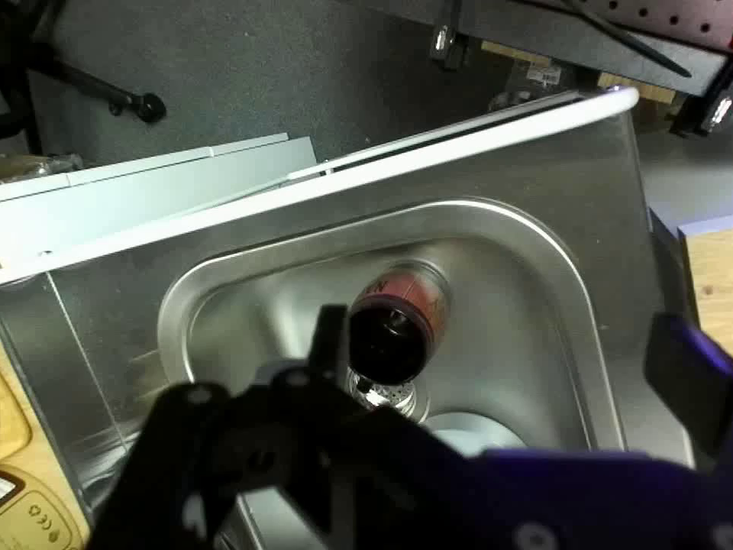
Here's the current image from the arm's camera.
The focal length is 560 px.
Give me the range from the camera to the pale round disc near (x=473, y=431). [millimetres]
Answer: Roughly 601 millimeters
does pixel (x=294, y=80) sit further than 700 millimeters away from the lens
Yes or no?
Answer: Yes
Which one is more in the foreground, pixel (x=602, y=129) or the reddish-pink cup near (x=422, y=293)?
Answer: Pixel (x=602, y=129)
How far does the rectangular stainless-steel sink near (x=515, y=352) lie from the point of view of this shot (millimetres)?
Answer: Roughly 586 millimeters
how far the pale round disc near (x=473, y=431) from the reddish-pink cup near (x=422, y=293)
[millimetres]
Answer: Roughly 171 millimeters
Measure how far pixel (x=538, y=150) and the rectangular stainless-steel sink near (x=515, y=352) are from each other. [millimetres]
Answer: Roughly 269 millimeters
